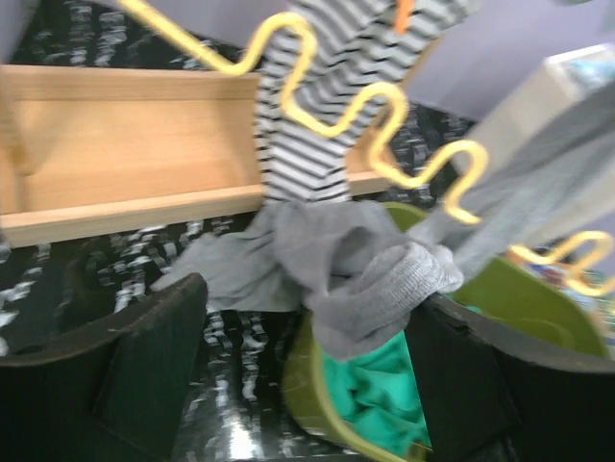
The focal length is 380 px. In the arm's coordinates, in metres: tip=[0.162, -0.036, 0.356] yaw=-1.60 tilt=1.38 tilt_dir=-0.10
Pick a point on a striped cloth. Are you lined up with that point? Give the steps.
Striped cloth: at (361, 52)
Going straight down, the gripper lands at: (200, 385)
Gap right in the image ≈ 0.097 m
Gap up in the image ≈ 0.318 m
Image right, in the arm's axes = (cos(yaw), sin(yaw)) = (cos(-1.60), sin(-1.60)) = (-0.029, -1.000)
Image up, in the arm's axes = (-sin(yaw), cos(yaw)) = (1.000, -0.029)
Move = gap right · image right + gap up · image up = 0.097 · (-0.029, -1.000) + 0.318 · (1.000, -0.029) = (0.315, -0.106) m
New position = tip + move = (0.162, -0.036) + (0.315, -0.106) = (0.477, -0.142) m
Distance to move = √(0.315² + (-0.106)²) = 0.332 m
Lined up (within 0.02 m)? 0.332 ≥ 0.02, so no
